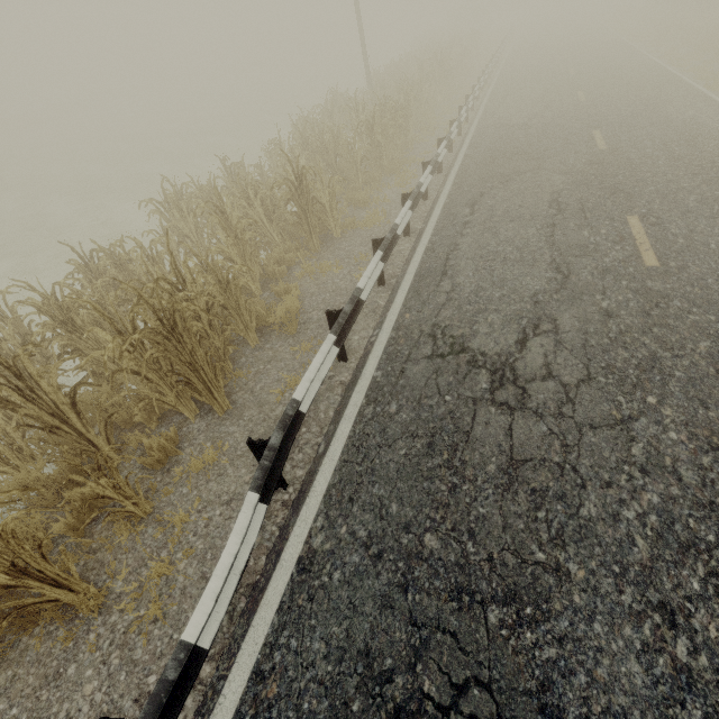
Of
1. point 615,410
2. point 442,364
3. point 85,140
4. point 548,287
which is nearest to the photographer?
point 615,410

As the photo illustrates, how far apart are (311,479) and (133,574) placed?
1.94 metres

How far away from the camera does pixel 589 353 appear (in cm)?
434

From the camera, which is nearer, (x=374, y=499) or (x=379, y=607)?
(x=379, y=607)

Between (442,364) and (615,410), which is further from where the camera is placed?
(442,364)

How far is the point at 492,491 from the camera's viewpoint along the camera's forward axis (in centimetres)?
334

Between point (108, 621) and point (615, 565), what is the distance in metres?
4.35

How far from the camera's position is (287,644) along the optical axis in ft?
9.18

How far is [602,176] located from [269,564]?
32.1 ft

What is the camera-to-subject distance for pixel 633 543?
285 cm

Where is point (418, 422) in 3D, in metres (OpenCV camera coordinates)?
(0.67, 0.72, 4.06)

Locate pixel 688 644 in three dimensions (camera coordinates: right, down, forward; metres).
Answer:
(2.17, 1.88, 2.38)

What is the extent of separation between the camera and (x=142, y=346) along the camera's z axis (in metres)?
4.13

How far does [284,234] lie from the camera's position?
8719mm

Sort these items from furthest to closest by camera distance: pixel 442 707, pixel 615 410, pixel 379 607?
1. pixel 615 410
2. pixel 379 607
3. pixel 442 707

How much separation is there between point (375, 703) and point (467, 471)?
6.26 feet

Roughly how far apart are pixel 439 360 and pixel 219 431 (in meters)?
3.03

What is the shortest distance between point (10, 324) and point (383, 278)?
6.23 metres

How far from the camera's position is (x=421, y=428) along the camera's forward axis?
157 inches

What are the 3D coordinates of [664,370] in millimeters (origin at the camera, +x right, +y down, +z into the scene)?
(3379, 118, 3982)

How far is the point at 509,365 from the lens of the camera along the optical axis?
4426 mm

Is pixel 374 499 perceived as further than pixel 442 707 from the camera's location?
Yes

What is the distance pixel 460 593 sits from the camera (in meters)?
2.81
